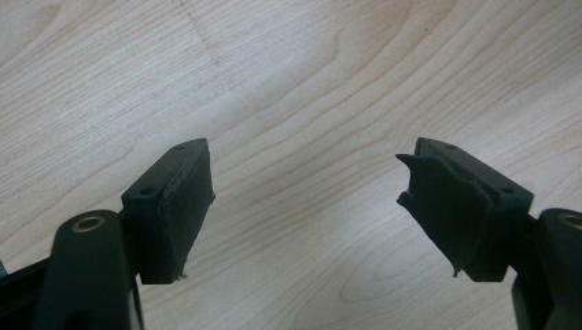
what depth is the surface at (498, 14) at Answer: Its depth is about 17.7 cm.
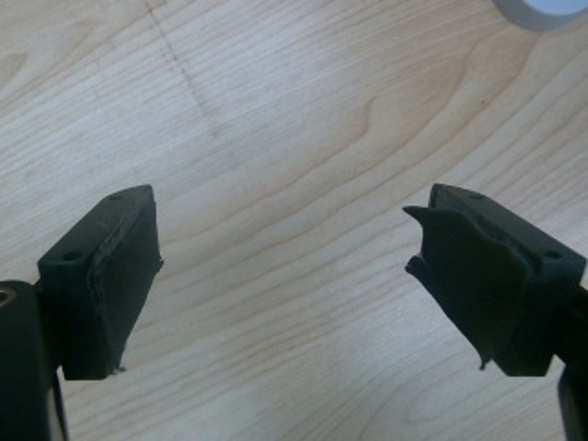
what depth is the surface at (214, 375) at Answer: Its depth is about 16.9 cm.
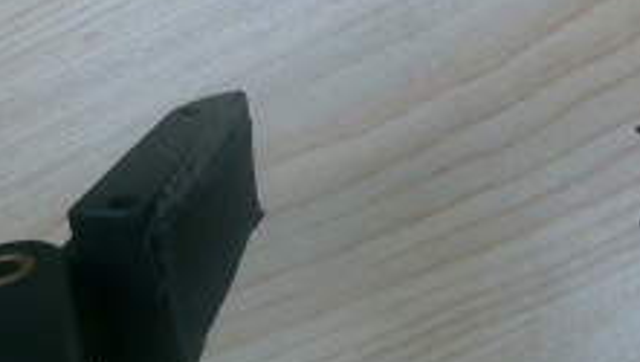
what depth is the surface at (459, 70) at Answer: Its depth is about 17.5 cm.
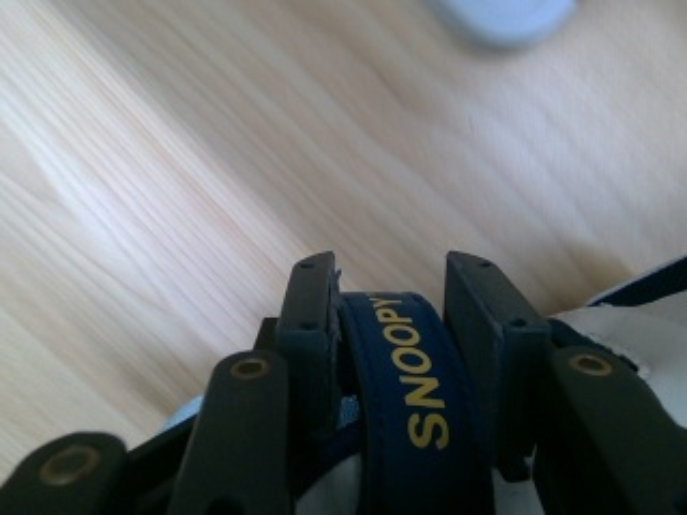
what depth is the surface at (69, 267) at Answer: Its depth is about 15.9 cm.
